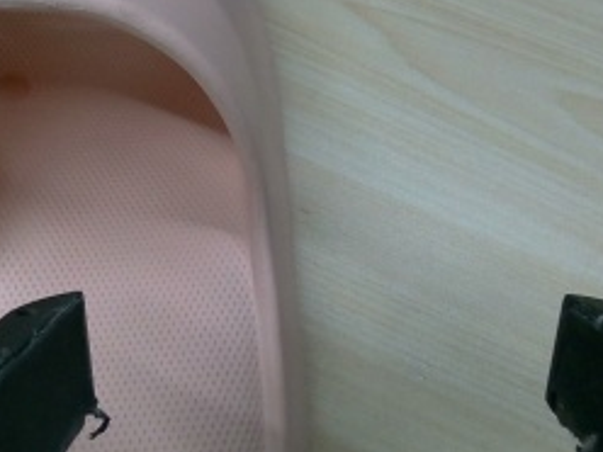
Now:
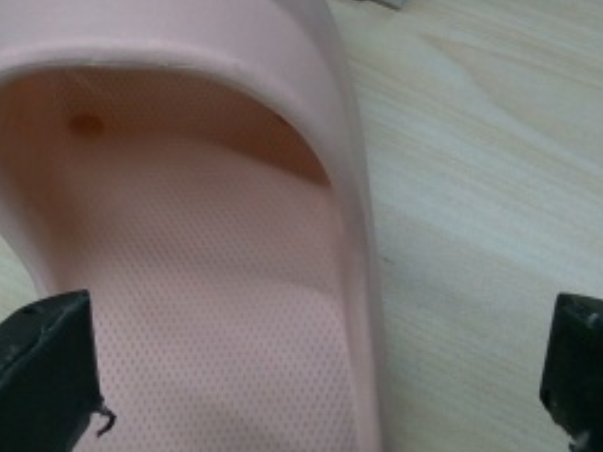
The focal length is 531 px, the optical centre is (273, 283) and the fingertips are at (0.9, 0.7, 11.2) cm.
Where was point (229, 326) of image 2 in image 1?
[145, 273]
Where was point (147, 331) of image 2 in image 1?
[66, 277]
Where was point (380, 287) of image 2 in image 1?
[294, 237]
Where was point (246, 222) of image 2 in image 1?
[164, 174]
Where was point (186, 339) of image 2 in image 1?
[105, 285]
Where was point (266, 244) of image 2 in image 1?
[182, 195]
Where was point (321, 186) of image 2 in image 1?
[230, 143]
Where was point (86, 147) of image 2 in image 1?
[11, 105]
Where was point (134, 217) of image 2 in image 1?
[58, 169]
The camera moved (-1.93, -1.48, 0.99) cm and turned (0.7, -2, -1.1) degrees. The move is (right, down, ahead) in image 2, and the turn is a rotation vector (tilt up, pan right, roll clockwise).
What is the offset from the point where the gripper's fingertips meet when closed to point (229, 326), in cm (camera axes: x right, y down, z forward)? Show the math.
Same point in image 1: (145, 273)
Lens distortion: small
Corrected for the turn = (145, 273) rotated by (-0.7, 2, 1.1) degrees = (165, 277)
Shift in x = 165 - 229 = -64 px
Pixels from centre = 165 - 273 = -108 px
Depth = (focal length · move right - pixels from centre · move ahead) / shift = (531 · (-1.93) - (-108) · 0.99) / (-64) = (-1024.83 - (-106.92)) / (-64) = -917.91 / (-64) = 14.3 cm
Right of the camera = (x - centre x) · depth / focal length = (229 - 273) · 14.3 / 531 = -1.2 cm
Down from the camera = (y - centre y) · depth / focal length = (326 - 283) · 14.3 / 531 = 1.2 cm
Offset = (right, down, depth) - fingertips = (-1.2, 1.2, 14.3) - (0.9, 0.7, 11.2) = (-2.1, 0.5, 3.1) cm
Between the fingers? no
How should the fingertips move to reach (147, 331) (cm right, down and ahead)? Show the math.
Same point in image 1: (66, 277)
Lens distortion: small
Corrected for the turn = (66, 277) rotated by (-0.7, 2, 1.1) degrees = (87, 280)
Shift in x = 87 - 147 = -60 px
Pixels from centre = 87 - 273 = -186 px
Depth = (focal length · move right - pixels from centre · move ahead) / shift = (531 · (-1.93) - (-186) · 0.99) / (-60) = (-1024.83 - (-184.14)) / (-60) = -840.69 / (-60) = 14.0 cm
Right of the camera = (x - centre x) · depth / focal length = (147 - 273) · 14.0 / 531 = -3.3 cm
Down from the camera = (y - centre y) · depth / focal length = (331 - 283) · 14.0 / 531 = 1.3 cm
Offset = (right, down, depth) - fingertips = (-3.3, 1.3, 14.0) - (0.9, 0.7, 11.2) = (-4.2, 0.6, 2.8) cm
Between the fingers? no
